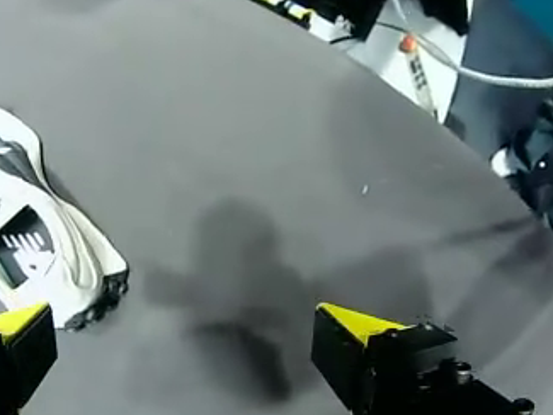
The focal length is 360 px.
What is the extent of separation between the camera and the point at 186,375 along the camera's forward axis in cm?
28.2

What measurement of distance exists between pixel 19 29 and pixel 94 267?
12.57 inches

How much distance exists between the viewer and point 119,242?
293mm

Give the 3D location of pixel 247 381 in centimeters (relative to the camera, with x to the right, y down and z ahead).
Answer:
(-1.9, 15.3, 29.0)

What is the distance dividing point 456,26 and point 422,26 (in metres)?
0.096

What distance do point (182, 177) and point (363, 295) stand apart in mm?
198

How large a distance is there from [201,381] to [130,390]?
6.4 centimetres

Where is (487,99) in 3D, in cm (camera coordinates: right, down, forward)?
(97.1, -44.5, 136.4)

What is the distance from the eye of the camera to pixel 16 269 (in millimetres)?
215

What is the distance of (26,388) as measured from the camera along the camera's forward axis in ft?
0.227

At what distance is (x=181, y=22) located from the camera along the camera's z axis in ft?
1.130

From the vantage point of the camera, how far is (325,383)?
301 mm

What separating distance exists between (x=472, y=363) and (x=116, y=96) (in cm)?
47.4

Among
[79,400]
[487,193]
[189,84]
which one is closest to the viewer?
[79,400]

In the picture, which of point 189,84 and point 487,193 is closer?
point 189,84

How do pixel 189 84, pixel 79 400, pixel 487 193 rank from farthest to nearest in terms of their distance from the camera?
pixel 487 193 → pixel 189 84 → pixel 79 400

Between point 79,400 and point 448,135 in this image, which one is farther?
point 448,135

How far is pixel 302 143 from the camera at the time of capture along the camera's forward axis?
1.115ft

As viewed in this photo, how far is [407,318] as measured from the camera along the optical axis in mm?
326

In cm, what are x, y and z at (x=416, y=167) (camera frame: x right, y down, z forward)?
(14.8, -3.9, 35.9)

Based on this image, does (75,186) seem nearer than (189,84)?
Yes

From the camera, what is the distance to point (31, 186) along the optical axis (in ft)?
0.702

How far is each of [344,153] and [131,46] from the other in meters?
0.246
